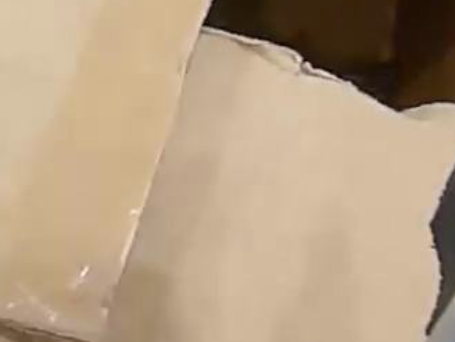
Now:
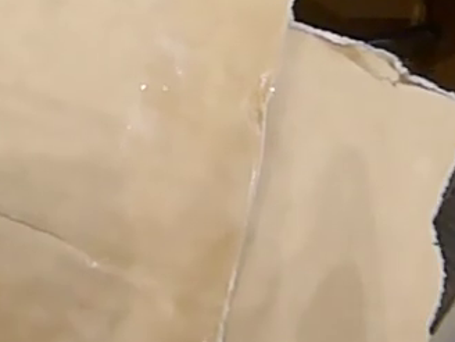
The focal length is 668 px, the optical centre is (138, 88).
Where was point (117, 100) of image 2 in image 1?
[62, 86]
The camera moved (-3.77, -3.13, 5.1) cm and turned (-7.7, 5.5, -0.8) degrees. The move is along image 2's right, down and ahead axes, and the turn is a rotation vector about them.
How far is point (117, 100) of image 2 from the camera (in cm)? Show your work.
In image 1: (62, 86)
Lens distortion: small
With the camera's turn undone = (62, 86) rotated by (7.7, -5.5, 0.8) degrees = (-4, -7)
Disparity in x = -4 − 117 = -121 px
Pixels from centre = -4 − 138 = -142 px
Depth = (focal length × move right − pixels from centre × move ahead) / disparity = (668 × (-3.77) − (-142) × 5.1) / (-121) = (-2518.36 − (-724.2)) / (-121) = -1794.16 / (-121) = 14.8 cm
